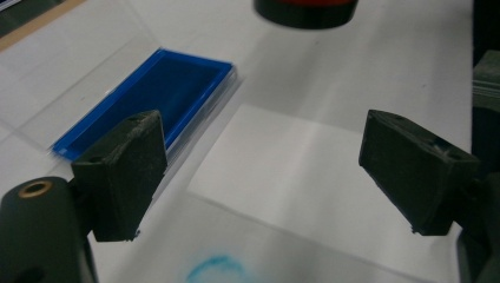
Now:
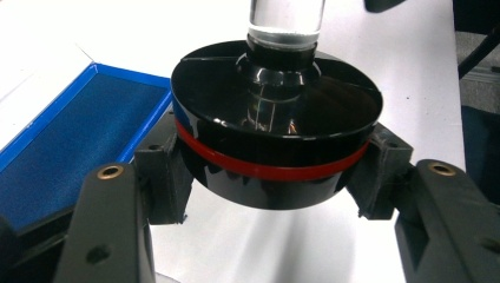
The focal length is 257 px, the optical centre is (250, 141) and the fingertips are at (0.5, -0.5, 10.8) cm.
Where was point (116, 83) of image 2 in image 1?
[178, 65]
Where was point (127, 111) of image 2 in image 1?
[188, 84]
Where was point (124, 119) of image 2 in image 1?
[186, 90]
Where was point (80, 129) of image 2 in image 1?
[151, 96]
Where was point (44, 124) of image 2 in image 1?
[122, 92]
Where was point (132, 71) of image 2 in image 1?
[191, 56]
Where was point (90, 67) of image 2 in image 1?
[157, 52]
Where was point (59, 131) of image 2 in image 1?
[135, 97]
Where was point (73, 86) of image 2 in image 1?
[144, 66]
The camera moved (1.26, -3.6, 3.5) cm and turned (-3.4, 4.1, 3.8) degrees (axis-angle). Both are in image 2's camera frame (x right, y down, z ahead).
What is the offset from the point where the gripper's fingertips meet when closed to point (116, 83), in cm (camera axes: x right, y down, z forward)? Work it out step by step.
In image 1: (178, 65)
Lens distortion: small
With the camera's turn undone = (178, 65) rotated by (3.4, -4.1, -3.8) degrees = (150, 52)
Shift in x = 150 - 116 = 34 px
Pixels from centre = 150 - 250 = -100 px
Depth = (focal length * move right - pixels from centre * move ahead) / shift = (257 * 1.26 - (-100) * 3.5) / 34 = (323.82 - (-350)) / 34 = 673.82 / 34 = 19.8 cm
Right of the camera: about -10.4 cm
Down from the camera: about -4.6 cm
From the fingertips = (right, down, depth) - fingertips = (-10.4, -4.6, 19.8) - (0.5, -0.5, 10.8) = (-10.9, -4.1, 9.0) cm
Would closing now pinch that exact spot? no
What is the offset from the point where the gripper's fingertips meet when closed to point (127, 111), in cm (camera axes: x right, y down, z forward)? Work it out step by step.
In image 1: (188, 84)
Lens distortion: small
With the camera's turn undone = (188, 84) rotated by (3.4, -4.1, -3.8) degrees = (163, 71)
Shift in y = 71 - 111 = -40 px
Pixels from centre = 71 - 141 = -70 px
Depth = (focal length * move down - pixels from centre * move ahead) / shift = (257 * (-3.6) - (-70) * 3.5) / (-40) = (-925.2 - (-245)) / (-40) = -680.2 / (-40) = 17.0 cm
Right of the camera = (x - centre x) * depth / focal length = (127 - 250) * 17.0 / 257 = -8.1 cm
Down from the camera = (y - centre y) * depth / focal length = (111 - 141) * 17.0 / 257 = -2.0 cm
From the fingertips = (right, down, depth) - fingertips = (-8.1, -2.0, 17.0) - (0.5, -0.5, 10.8) = (-8.6, -1.5, 6.2) cm
Would closing now pinch that exact spot? no
